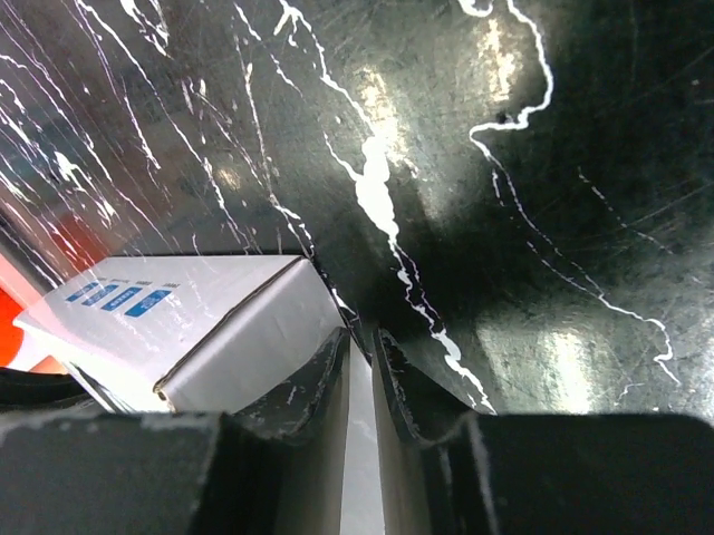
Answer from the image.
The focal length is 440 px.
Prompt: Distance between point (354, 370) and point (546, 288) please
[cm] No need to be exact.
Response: About 9 centimeters

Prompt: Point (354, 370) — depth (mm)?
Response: About 164 millimeters

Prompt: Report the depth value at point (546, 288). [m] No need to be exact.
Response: About 0.10 meters

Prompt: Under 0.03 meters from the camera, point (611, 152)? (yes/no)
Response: No

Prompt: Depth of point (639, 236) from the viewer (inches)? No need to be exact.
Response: About 3 inches

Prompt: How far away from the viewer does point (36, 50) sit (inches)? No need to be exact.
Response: About 6 inches

